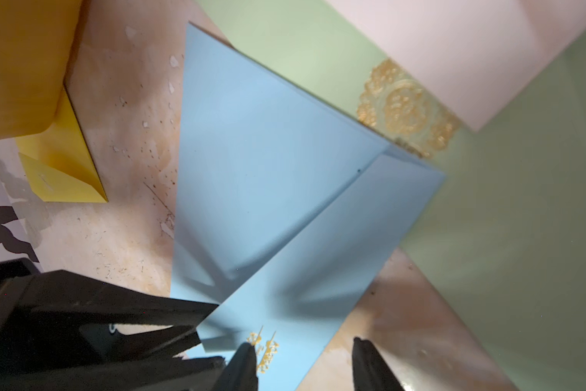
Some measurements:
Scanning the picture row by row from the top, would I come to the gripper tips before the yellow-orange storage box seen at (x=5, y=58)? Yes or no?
no
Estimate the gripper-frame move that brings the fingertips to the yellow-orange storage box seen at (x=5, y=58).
left: 16.9 centimetres; up: 9.3 centimetres; forward: 9.9 centimetres
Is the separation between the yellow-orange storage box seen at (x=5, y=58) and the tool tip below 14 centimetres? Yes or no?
no
